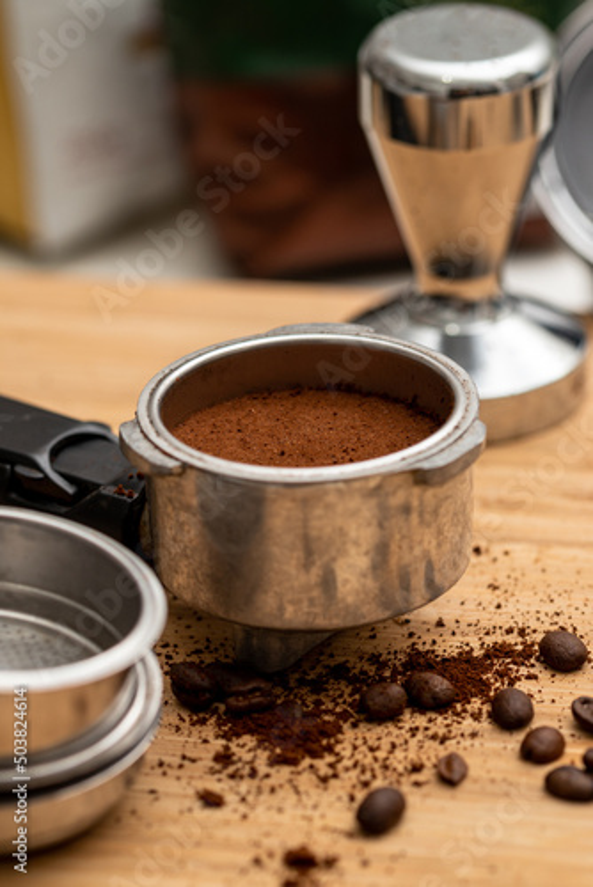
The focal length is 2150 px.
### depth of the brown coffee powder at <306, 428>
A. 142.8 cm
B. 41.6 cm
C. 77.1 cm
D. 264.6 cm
B.

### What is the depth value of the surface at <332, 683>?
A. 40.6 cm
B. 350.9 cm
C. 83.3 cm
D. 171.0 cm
A.

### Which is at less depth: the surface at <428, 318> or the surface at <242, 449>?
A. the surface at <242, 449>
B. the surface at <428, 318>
A.

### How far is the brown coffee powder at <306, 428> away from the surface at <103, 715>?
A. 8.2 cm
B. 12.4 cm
A.

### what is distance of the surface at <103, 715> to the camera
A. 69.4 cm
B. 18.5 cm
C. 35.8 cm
C.

